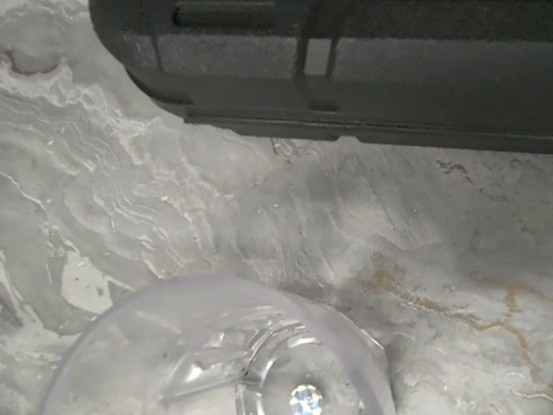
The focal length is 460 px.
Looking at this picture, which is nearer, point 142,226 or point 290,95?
point 290,95

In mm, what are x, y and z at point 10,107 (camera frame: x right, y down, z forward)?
(-122, -42, 254)

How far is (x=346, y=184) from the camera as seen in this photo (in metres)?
0.190

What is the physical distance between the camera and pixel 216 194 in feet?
0.686

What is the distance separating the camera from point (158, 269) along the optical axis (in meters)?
0.212

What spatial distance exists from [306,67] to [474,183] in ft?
0.269

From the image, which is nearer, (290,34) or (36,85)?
(290,34)

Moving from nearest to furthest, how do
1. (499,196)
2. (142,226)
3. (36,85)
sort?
(499,196), (142,226), (36,85)

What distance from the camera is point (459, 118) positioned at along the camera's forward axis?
5.33 inches

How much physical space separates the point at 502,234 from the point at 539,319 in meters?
0.033

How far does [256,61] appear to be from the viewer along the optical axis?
0.141m

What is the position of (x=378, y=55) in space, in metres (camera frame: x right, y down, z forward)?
(0.029, -0.039, 0.127)

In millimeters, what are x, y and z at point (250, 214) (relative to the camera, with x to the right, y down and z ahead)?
(-9, 4, 202)

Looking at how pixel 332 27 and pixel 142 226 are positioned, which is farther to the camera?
pixel 142 226

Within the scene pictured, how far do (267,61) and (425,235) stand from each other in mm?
86

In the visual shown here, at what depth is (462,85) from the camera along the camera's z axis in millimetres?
122

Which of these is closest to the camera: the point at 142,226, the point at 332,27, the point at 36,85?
the point at 332,27

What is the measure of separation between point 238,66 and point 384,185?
0.241 ft

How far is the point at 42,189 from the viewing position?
240mm

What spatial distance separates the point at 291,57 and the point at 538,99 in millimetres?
70

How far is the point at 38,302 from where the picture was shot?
0.230 meters

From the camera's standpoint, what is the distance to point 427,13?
0.122 metres

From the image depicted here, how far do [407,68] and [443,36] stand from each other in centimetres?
1.2
